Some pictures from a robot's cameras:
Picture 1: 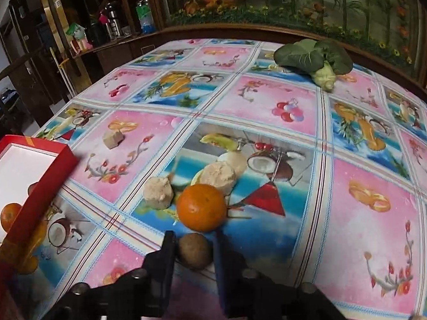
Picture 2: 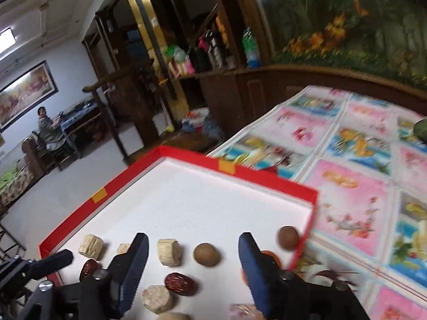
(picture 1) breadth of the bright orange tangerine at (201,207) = 3.2 cm.
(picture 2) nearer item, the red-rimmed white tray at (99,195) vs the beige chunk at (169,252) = The beige chunk.
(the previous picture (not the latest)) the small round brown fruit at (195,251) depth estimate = 11.1 cm.
